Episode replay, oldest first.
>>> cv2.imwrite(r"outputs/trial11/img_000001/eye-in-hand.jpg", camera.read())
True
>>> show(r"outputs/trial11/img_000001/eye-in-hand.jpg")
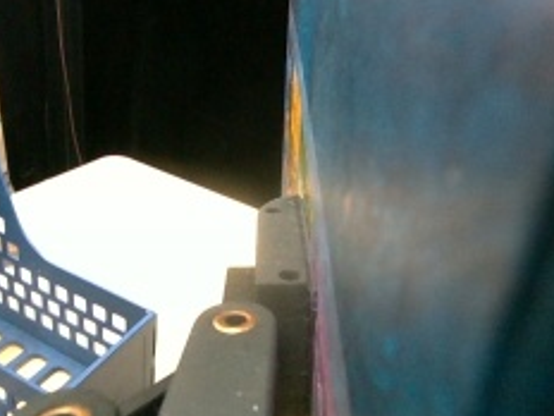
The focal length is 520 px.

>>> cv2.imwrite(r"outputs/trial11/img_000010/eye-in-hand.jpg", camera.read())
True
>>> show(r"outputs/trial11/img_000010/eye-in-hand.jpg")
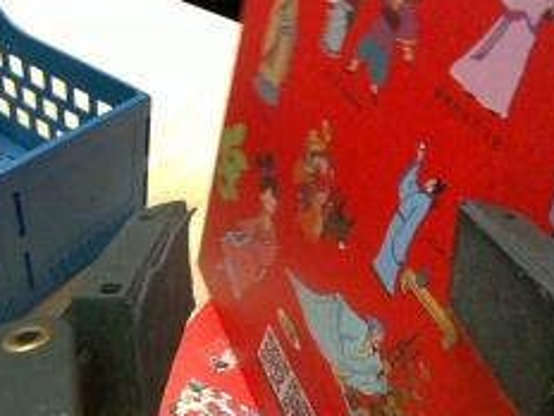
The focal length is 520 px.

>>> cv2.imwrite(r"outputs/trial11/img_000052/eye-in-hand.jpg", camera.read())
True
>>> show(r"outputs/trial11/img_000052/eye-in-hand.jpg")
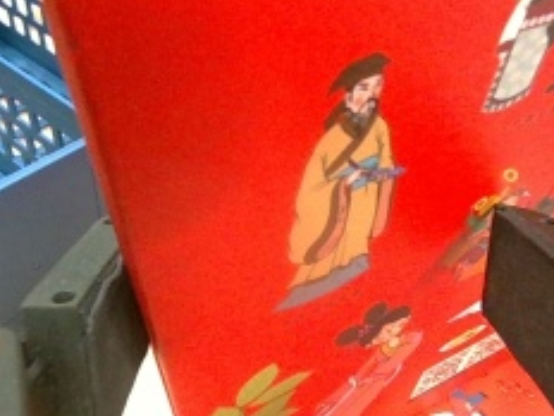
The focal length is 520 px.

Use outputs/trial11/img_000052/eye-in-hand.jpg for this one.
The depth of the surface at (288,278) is 0.08 m.
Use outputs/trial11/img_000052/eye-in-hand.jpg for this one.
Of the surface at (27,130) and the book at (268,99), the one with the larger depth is the surface at (27,130).
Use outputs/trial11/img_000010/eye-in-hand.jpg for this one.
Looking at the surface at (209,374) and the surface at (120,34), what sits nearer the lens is the surface at (209,374).
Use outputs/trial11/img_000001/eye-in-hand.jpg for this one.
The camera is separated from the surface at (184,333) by 0.45 m.
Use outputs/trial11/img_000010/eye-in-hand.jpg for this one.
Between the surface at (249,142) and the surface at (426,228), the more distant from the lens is the surface at (249,142).
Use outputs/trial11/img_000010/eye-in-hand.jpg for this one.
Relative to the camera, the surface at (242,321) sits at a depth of 0.22 m.
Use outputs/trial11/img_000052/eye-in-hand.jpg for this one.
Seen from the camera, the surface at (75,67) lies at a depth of 0.05 m.
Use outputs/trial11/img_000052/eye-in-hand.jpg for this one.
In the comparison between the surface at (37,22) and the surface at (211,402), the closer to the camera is the surface at (211,402).
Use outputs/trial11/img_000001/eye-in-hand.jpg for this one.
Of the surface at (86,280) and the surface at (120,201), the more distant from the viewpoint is the surface at (120,201).
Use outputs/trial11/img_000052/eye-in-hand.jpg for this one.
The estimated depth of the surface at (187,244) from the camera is 0.07 m.
